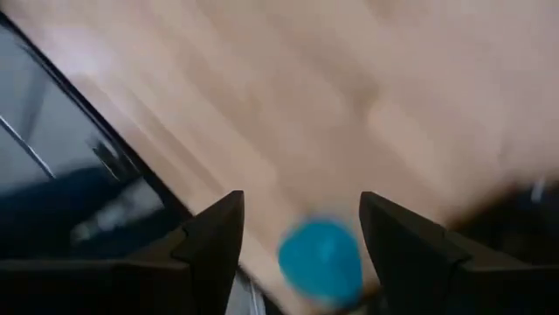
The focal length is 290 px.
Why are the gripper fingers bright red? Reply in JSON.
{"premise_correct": false, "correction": "The gripper fingers are black, not bright red."}
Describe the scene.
A blurry, tilted view looks down on a pale wooden surface, with two dark gripper fingers at the bottom edge. A bright rounded object sits between the fingers. Dark, indistinct shapes fill the left side and the lower right corner.
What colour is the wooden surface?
Light tan
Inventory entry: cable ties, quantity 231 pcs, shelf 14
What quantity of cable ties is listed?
The listed quantity is 231 pcs.
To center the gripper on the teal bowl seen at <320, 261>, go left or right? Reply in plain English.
To line up with the teal bowl seen at <320, 261>, the gripper must shift right.
